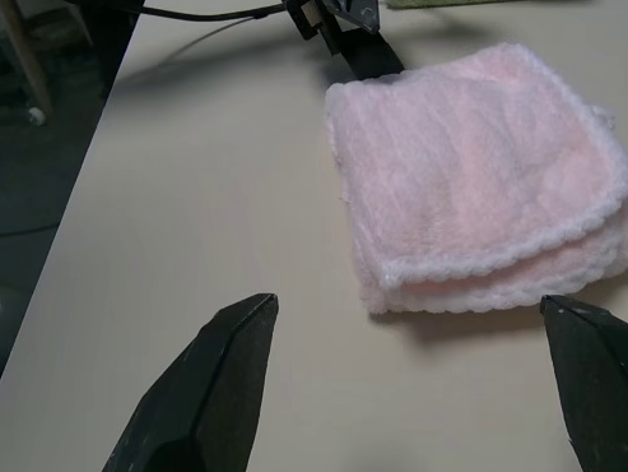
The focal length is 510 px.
To get the pink towel at pixel (x=493, y=198) more centred, should the arm rotate the camera a bit left? Answer: No.
If this photo were printed on thin paper and viewed from the printed side, on which side would the pink towel at pixel (x=493, y=198) be: right or left? Answer: Right.
